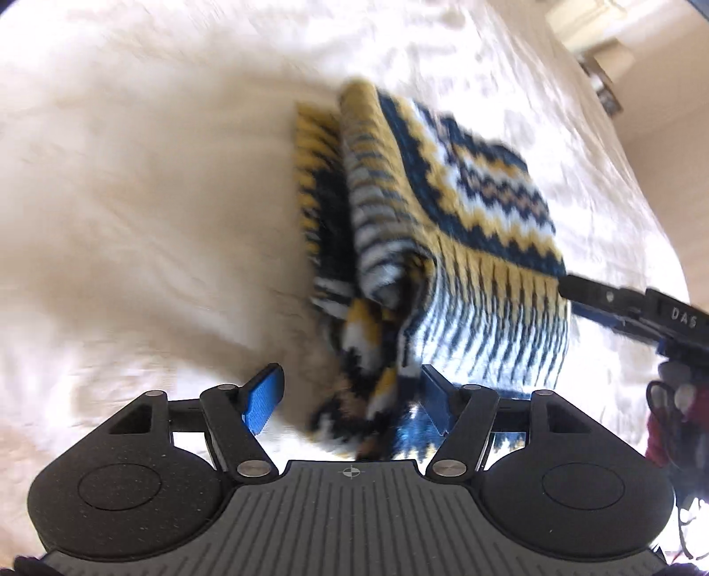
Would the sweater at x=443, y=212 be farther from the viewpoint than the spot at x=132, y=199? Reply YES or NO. YES
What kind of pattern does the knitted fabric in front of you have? It has bands of stripes and zigzags.
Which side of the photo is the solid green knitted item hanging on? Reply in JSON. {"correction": "The knitted item isn't solid green or hanging; it is multicoloured, with yellow, navy and white, and lies on a pale cloth surface near the middle of the photo."}
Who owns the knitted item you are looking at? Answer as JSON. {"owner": null, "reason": "I can't tell who owns it from the photo."}
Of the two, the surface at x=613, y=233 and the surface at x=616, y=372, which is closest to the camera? the surface at x=616, y=372
